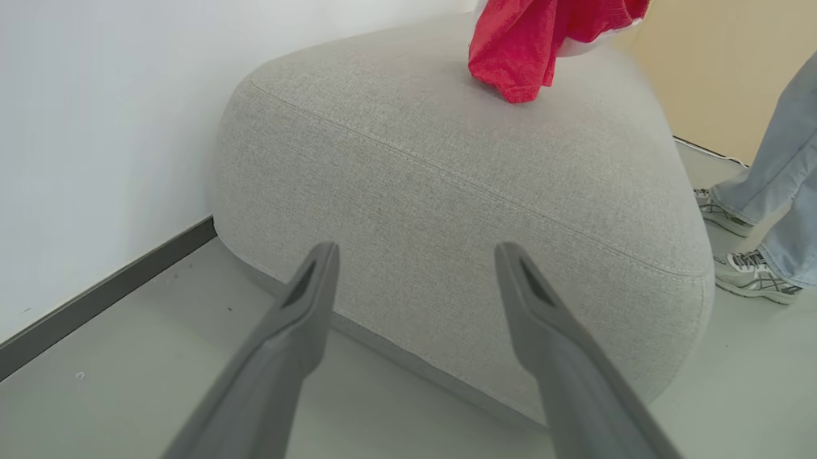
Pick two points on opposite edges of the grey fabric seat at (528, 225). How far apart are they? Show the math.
Actual size ≈ 50.2 cm
Endpoints: (216, 154), (711, 268)
Size in pixels = √((711 − 216)² + (268 − 154)²) = 508 px
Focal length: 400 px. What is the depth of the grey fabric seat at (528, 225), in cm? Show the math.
Distance = focal length × actual size ÷ size in pixels = 400 × 50.2 ÷ 508 = 39.5 cm
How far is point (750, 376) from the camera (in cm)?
70.4
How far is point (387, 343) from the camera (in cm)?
45.5
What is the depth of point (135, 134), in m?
0.45
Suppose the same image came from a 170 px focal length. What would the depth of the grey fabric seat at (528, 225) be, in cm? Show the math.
Distance = focal length × actual size ÷ size in pixels = 170 × 50.2 ÷ 508 = 16.8 cm
